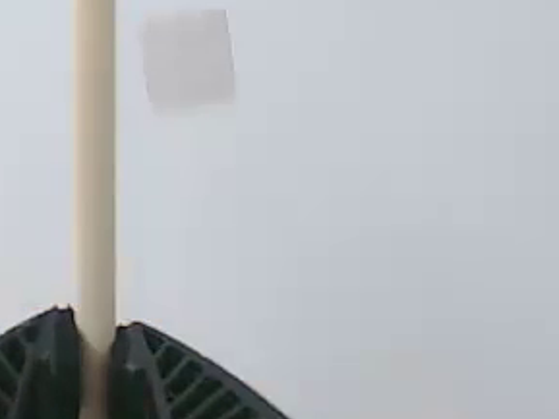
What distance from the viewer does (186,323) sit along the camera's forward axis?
57.6 cm

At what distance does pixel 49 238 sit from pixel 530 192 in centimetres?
30.7

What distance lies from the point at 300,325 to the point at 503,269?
131 millimetres

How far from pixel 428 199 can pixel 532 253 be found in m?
0.071

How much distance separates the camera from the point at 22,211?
1.850ft

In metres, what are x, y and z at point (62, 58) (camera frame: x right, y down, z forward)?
(-0.140, -0.098, 0.549)

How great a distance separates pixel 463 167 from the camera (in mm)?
563

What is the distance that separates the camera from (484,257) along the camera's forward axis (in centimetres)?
57.1

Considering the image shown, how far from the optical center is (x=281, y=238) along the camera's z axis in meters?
0.569

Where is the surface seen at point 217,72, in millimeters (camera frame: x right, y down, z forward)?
(-39, -88, 554)

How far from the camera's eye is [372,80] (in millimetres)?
555

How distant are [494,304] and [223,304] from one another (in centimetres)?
17.0

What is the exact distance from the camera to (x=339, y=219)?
0.568 metres

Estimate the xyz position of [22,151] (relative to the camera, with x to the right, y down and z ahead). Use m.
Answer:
(-0.169, -0.038, 0.558)

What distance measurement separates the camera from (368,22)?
0.550 m

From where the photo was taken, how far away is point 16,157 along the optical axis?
55.8cm

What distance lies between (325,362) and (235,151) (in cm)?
14.9

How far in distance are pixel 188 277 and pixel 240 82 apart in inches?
5.20
